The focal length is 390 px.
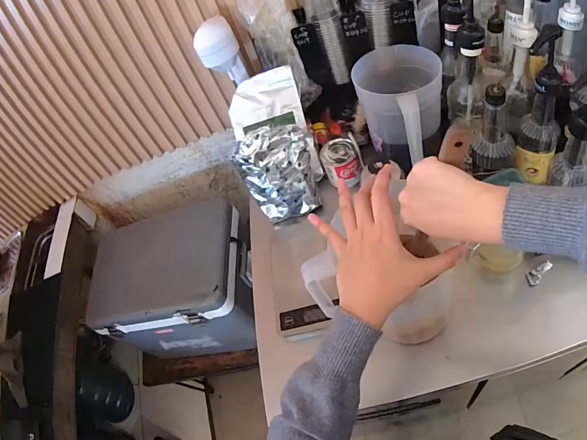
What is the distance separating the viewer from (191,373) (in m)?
1.264

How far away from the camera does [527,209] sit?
0.883 ft

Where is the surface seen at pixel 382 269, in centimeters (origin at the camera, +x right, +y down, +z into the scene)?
(8.7, 4.9, 37.2)

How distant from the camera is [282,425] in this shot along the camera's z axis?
0.358 m

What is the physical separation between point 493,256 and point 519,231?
361 mm

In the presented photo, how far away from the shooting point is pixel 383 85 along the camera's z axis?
2.255ft

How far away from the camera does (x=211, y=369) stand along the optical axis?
1.233 metres

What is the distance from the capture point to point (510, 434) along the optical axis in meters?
0.377

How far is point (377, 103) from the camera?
65.7 centimetres

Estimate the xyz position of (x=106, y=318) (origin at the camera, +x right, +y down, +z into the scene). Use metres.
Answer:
(-0.527, 0.250, 0.946)

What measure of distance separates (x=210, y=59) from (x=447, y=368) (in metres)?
0.787

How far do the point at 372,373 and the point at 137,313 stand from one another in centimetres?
59.9

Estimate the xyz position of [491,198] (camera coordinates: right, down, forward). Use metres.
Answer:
(0.169, -0.021, 0.302)

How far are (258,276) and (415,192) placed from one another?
469mm

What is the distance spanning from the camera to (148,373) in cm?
132.1

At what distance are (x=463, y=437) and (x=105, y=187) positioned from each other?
158.9 cm

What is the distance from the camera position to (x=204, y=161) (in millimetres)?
1115

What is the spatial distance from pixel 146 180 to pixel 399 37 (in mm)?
842
